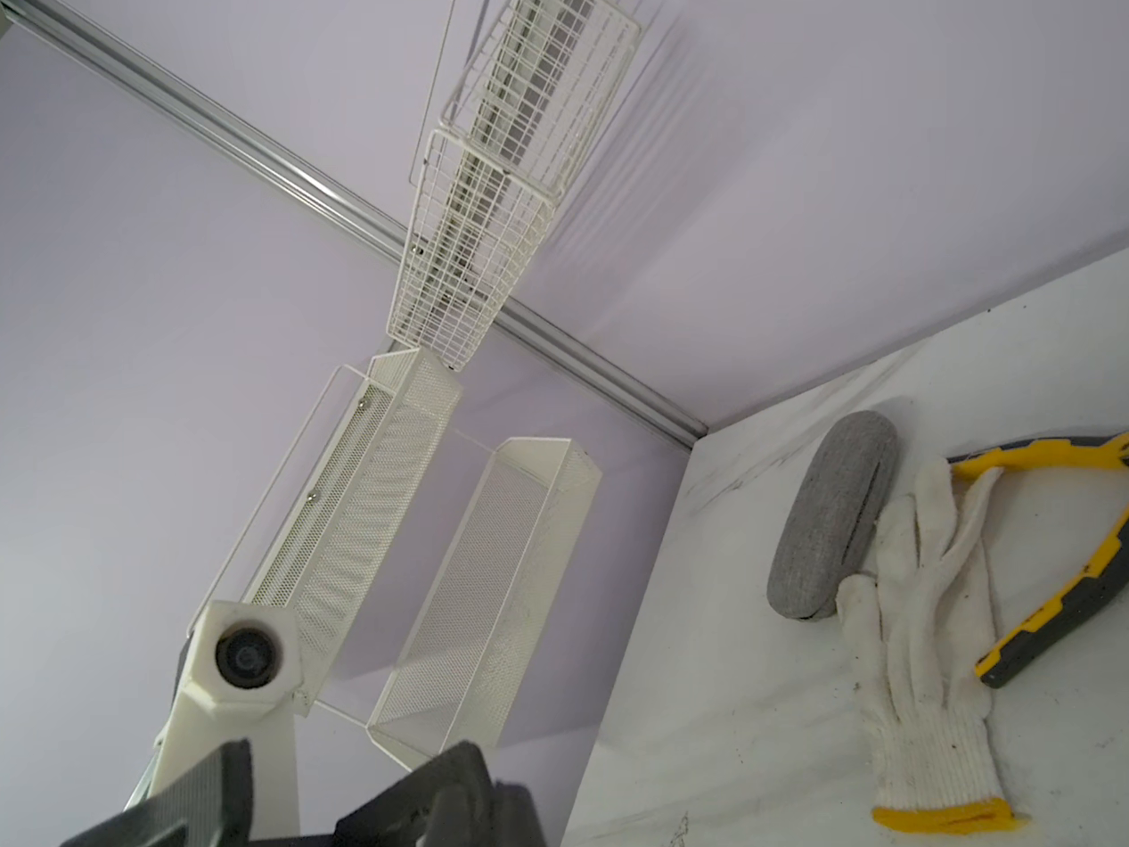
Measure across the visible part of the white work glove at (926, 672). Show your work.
Actual size ≈ 20.3 cm
Opposite edges: (916, 478), (935, 832)
Apparent size = √((935 − 916)² + (832 − 478)²) = 355 px
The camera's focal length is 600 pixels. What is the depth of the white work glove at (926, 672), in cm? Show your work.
Depth = focal length × actual size ÷ apparent size = 600 × 20.3 ÷ 355 = 34.3 cm
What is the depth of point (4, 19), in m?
0.70
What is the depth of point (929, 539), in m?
0.38
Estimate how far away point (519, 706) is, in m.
0.69
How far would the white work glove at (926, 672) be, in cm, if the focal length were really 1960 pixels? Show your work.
Depth = focal length × actual size ÷ apparent size = 1960 × 20.3 ÷ 355 = 112.1 cm
